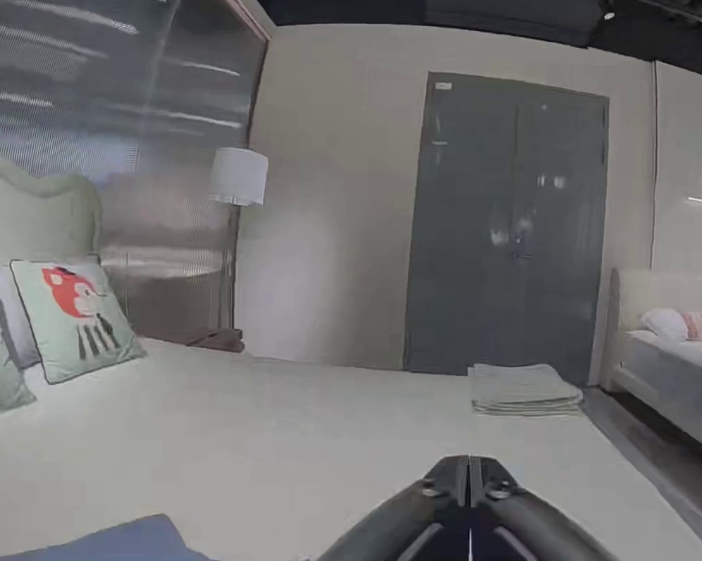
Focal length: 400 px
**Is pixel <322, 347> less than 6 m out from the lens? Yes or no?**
Yes.

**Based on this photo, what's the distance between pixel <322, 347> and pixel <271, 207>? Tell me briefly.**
About 1.12 m, straight-line.

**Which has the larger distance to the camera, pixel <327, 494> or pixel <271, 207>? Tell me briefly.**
Looks like pixel <271, 207>.

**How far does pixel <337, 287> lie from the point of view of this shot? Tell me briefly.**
Roughly 2.99 m.

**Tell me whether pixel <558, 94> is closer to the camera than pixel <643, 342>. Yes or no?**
No.

